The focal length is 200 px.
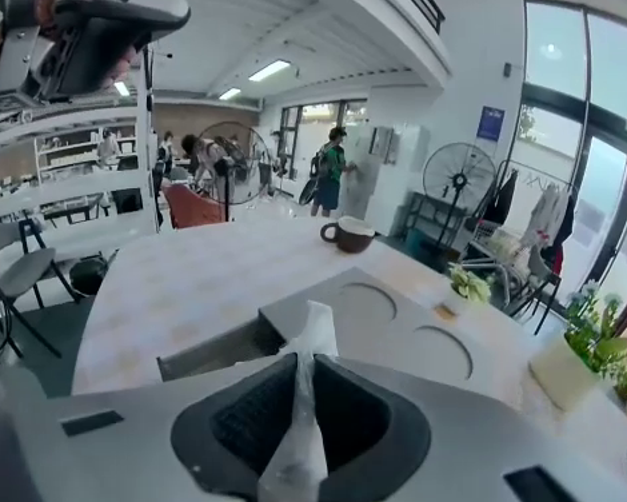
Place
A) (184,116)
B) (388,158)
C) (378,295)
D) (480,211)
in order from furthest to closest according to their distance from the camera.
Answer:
(184,116)
(388,158)
(480,211)
(378,295)

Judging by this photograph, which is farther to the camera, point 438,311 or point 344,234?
point 344,234

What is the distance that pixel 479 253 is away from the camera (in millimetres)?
2164

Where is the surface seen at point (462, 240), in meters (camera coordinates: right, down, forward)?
(2.137, -0.158, 2.531)

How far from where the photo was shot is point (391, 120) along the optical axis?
2977 millimetres

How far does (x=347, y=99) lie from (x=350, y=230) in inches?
180.28

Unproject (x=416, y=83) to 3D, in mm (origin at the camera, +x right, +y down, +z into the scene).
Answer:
(1605, -2600, 2422)

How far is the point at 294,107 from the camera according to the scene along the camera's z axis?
514.4cm

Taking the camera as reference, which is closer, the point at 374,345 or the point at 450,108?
the point at 374,345

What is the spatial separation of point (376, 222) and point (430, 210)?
813 millimetres

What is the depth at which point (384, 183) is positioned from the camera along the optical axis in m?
2.784

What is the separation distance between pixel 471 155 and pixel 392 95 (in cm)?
178.8

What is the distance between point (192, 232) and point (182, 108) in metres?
6.409

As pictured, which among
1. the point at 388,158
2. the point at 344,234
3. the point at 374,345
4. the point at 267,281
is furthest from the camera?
the point at 388,158

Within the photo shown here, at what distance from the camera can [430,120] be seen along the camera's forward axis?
2508mm

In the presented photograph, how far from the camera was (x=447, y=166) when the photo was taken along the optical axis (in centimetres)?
214.1

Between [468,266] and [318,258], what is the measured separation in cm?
239.9

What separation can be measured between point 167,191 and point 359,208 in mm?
2710

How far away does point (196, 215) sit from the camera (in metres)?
2.001

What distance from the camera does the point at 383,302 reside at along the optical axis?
0.261m

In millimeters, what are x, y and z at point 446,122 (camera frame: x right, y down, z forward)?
(1912, -1865, 2338)

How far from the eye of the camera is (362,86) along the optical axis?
3168 mm
